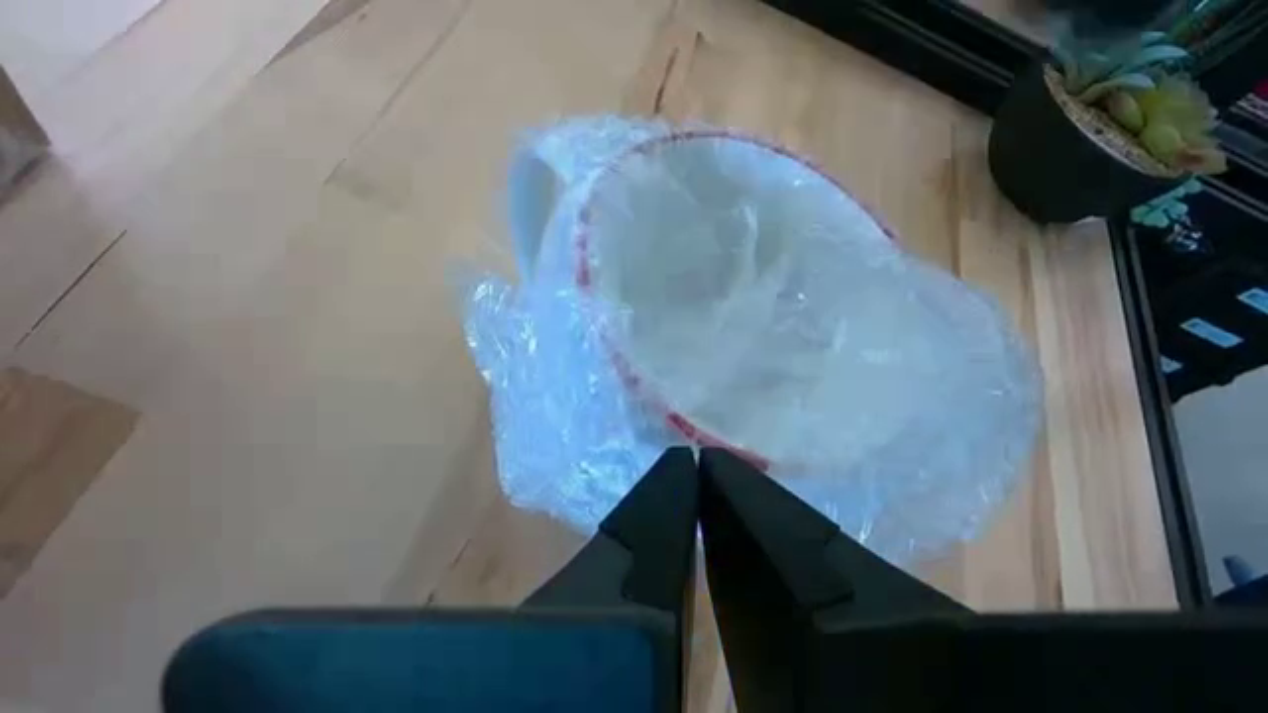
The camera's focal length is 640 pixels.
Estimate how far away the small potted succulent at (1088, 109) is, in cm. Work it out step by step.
Real size ≈ 9.0 cm
Opposite edges: (1063, 49), (1130, 207)
Size in the image = √((1130 − 1063)² + (207 − 49)²) = 172 px
Distance from the camera = focal length × real size ÷ size in the image = 640 × 9.0 ÷ 172 = 33.5 cm
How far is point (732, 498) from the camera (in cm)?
8.4
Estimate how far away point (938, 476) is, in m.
0.134
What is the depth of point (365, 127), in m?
0.251
